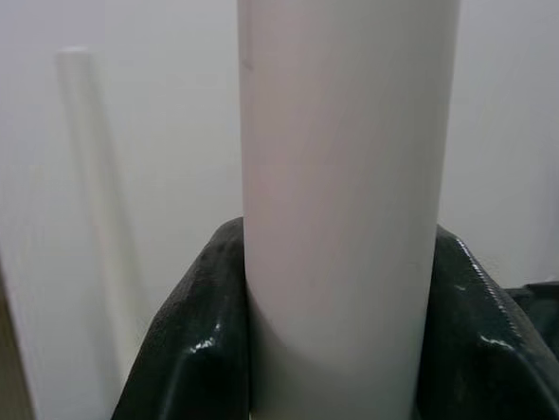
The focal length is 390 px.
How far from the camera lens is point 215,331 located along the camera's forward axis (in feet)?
0.186

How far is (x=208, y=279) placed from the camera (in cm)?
6.4

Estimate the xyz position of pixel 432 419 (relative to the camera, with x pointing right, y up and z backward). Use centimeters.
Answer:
(2.6, -3.5, -6.3)

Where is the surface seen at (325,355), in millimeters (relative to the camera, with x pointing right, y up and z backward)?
(7, -23, -62)

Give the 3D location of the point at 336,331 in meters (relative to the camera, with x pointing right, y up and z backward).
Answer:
(0.009, -0.019, -0.060)

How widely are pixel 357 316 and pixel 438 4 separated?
0.047m

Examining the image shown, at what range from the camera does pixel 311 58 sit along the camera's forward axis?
5.5 centimetres

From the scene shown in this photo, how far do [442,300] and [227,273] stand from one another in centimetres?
3.6

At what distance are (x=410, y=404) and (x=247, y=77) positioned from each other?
0.207ft

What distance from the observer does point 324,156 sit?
57 mm

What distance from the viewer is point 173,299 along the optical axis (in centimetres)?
6.2

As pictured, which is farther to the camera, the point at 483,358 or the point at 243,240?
the point at 243,240

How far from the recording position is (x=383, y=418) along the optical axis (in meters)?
0.066

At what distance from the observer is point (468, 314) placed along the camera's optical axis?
0.057 meters

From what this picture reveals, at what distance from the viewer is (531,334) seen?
2.17 inches

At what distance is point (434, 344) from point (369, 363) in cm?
1.1

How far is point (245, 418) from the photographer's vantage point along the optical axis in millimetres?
62
